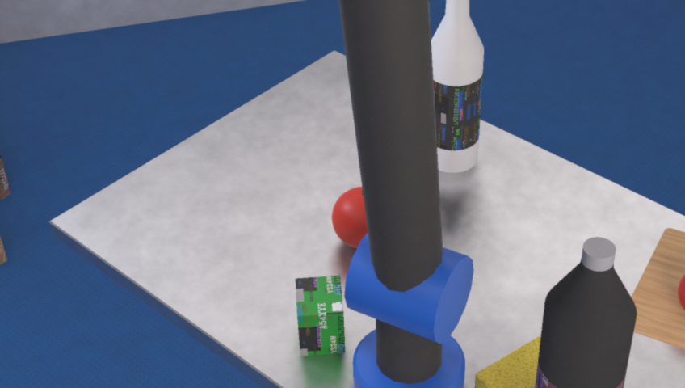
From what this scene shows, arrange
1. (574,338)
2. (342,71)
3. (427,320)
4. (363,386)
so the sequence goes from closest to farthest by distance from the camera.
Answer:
(574,338)
(427,320)
(363,386)
(342,71)

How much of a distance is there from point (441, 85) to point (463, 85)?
0.030 meters

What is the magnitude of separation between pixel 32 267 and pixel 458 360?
5.849ft

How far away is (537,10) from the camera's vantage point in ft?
12.335

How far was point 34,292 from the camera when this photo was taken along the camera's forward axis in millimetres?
2794

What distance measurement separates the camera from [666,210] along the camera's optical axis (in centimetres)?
157.6

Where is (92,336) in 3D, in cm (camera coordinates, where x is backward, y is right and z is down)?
(-267.2, -58.3, 33.2)

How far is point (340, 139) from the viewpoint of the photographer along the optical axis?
1.727 m

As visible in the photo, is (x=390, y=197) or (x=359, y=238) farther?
(x=359, y=238)

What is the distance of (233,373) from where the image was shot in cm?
256.9

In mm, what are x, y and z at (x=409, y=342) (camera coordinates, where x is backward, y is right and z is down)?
(-1258, 73, 163)

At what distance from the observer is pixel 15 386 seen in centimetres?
255.9

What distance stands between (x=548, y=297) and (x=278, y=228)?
1.786 ft

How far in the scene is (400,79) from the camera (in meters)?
0.997

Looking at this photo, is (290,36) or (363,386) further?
(290,36)

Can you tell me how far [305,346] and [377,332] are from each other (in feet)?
0.409

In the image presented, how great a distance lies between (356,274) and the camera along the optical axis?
4.031 ft
